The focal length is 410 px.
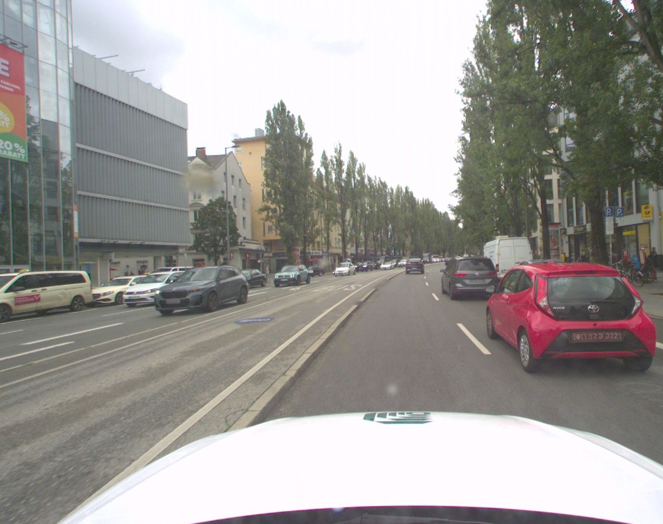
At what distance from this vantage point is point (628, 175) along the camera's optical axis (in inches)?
547

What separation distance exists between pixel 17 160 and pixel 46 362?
88.1 feet

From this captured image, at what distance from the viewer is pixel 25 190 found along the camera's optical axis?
94.0 ft

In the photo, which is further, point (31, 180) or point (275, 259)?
point (275, 259)

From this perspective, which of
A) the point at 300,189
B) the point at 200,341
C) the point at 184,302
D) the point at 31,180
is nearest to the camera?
the point at 200,341

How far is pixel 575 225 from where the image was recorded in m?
38.9

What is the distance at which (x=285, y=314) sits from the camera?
11449 millimetres

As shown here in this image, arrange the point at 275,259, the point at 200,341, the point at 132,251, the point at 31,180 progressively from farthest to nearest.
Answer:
the point at 275,259, the point at 132,251, the point at 31,180, the point at 200,341

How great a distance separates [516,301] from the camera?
5.61 m

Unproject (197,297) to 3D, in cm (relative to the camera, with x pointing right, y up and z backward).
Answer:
(-448, -122, -1508)

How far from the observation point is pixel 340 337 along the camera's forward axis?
798 cm

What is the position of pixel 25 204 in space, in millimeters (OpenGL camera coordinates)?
(-18565, 3546, -28621)

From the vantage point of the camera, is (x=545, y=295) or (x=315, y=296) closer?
(x=545, y=295)

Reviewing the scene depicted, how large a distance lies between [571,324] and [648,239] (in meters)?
30.1

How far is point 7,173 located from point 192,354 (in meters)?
27.7

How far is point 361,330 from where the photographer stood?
8.76 meters

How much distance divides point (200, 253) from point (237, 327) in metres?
56.3

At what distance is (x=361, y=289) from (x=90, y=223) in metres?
29.1

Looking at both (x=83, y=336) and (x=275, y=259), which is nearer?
(x=83, y=336)

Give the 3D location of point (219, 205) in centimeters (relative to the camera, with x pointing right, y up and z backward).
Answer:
(-1495, 783, -6015)

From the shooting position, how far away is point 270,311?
12.4 metres

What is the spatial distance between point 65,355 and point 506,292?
736cm

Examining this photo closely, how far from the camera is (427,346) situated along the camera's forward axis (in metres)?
6.92
